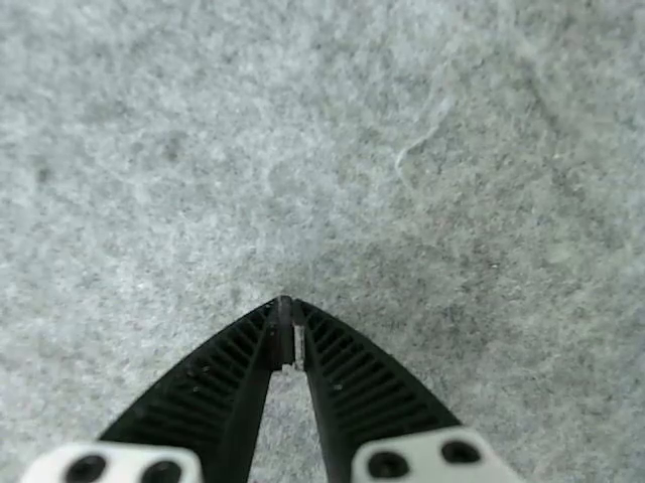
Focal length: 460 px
**Which of the two, the spot at pixel column 328, row 352 or the spot at pixel column 27, row 437, is further from the camera?**
The spot at pixel column 27, row 437

**Please tell me the depth of the spot at pixel column 333, row 253 as seen from the camera.**
12.1 centimeters

**In three-dimensional space, how far apart are the spot at pixel column 27, row 437 and the spot at pixel column 328, row 352?**
9.4 centimeters

